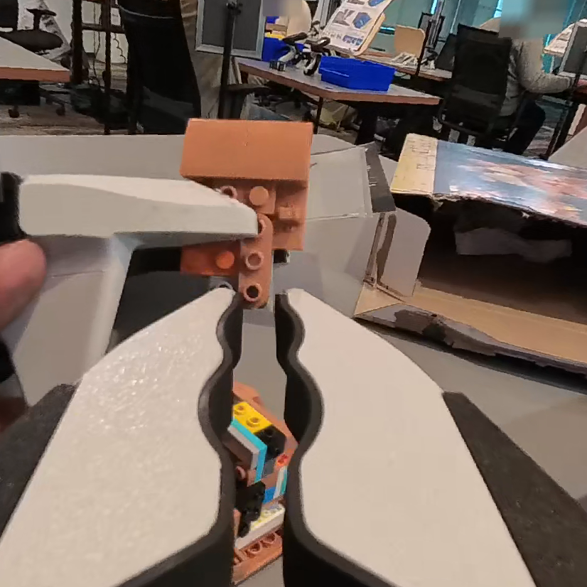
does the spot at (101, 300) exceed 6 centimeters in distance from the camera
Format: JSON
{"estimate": true}

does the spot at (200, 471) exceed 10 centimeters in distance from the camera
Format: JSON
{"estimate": false}

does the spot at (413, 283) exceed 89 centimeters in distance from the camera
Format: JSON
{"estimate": false}

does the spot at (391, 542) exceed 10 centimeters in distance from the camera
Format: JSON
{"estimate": false}

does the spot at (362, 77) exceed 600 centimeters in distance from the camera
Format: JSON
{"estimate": false}

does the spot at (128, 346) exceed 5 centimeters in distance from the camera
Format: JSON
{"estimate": true}

